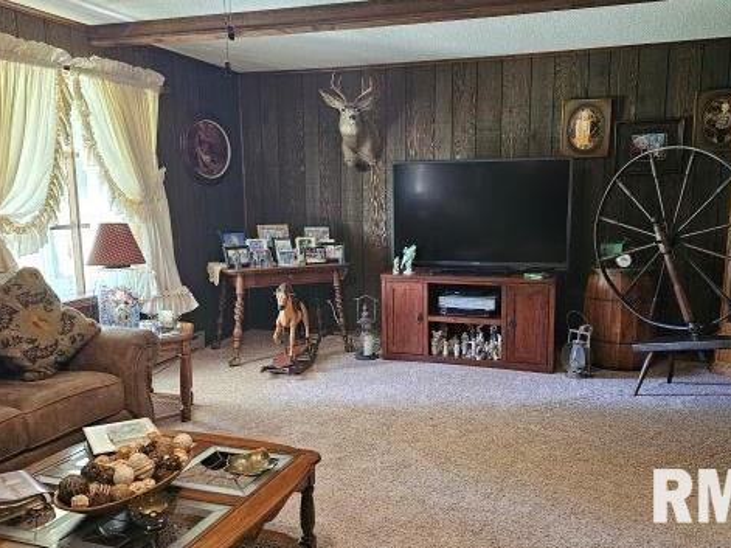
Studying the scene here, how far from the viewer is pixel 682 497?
247cm

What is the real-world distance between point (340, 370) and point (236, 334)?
2.84 ft

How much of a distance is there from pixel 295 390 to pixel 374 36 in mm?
2460

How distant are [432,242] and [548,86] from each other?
60.0 inches

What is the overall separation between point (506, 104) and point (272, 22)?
2.05m

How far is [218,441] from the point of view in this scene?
2.16m

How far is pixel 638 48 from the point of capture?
4.34m

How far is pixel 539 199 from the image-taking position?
4.30 metres

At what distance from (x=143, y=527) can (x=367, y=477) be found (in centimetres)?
124

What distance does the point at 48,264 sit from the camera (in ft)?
12.7

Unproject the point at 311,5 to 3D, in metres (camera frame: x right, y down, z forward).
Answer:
(-0.31, -1.55, 3.47)

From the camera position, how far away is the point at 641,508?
7.78ft

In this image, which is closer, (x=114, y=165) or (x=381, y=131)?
(x=114, y=165)

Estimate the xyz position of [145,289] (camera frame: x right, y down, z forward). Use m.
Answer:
(-1.56, 0.11, 4.31)

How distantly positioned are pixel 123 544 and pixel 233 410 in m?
1.97

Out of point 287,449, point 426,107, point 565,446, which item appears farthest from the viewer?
point 426,107

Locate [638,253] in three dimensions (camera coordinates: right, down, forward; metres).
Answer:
(2.03, -0.15, 4.36)

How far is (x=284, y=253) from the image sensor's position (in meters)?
4.93

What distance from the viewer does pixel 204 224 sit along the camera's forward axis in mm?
5087

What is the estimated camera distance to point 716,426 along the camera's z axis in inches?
124

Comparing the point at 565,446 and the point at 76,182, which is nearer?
the point at 565,446

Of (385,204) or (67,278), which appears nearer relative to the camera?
(67,278)

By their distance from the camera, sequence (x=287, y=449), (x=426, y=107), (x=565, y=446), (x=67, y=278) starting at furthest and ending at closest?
(x=426, y=107), (x=67, y=278), (x=565, y=446), (x=287, y=449)
